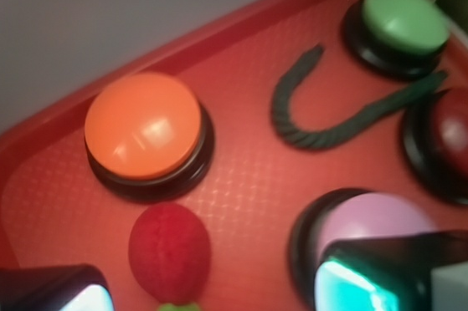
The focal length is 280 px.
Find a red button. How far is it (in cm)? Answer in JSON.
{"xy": [460, 140], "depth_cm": 16.5}
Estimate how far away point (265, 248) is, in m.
0.173
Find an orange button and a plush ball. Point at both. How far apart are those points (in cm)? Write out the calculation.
Orange button: at (142, 135), depth ≈ 15.6 cm
Plush ball: at (170, 252), depth ≈ 13.5 cm
Offset in the image plane ≈ 6.4 cm
Depth offset = 15.6 - 13.5 = 2.1 cm
Straight-line distance = √(offset in the image plane² + depth offset²) = √(6.4² + 2.1²) = 6.7 cm
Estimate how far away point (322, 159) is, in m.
0.189
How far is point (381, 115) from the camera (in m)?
0.197
